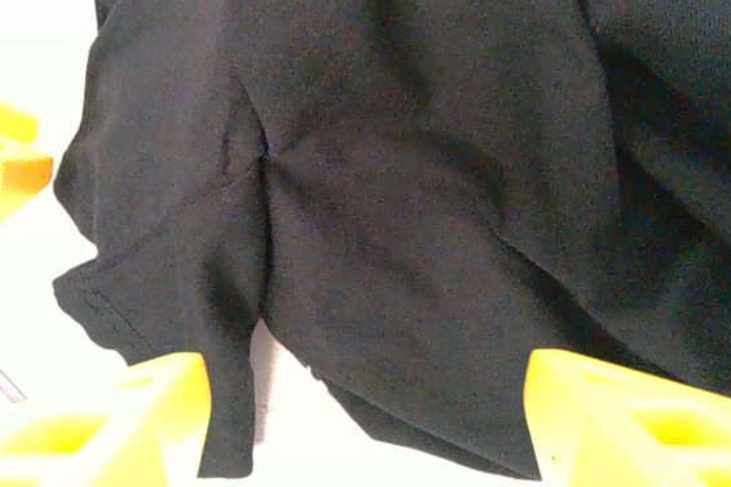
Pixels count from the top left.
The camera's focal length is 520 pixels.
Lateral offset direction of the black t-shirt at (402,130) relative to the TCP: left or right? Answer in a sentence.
To bring the tool in line with the black t-shirt at (402,130), nudge it right.
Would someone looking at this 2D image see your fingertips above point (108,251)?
No.
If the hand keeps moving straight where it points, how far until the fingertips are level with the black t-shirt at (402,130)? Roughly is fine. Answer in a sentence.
In the gripper's forward direction, the gap from the tips to the black t-shirt at (402,130) measures 9 cm.
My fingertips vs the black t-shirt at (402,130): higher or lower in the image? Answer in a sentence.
In the image, the fingertips appear lower than the black t-shirt at (402,130).
